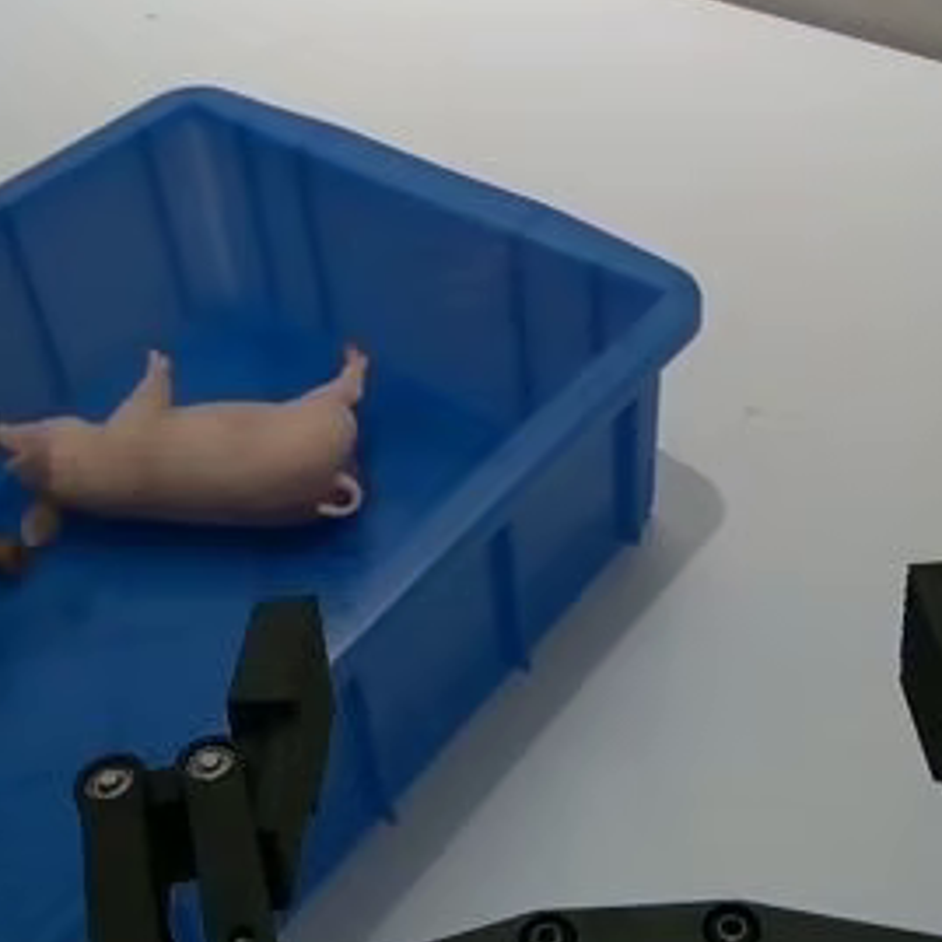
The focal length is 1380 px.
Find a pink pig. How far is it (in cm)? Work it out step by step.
Pixel: (225, 460)
Edge pixels: (13, 456), (355, 428)
Apparent size = √((355 - 13)² + (456 - 428)²) = 343 px
Actual size ≈ 8.6 cm
Distance from the camera = focal length × actual size / apparent size = 1380 × 8.6 / 343 = 34.6 cm
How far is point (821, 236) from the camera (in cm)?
45.4
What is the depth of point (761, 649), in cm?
32.7
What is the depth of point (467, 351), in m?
0.38
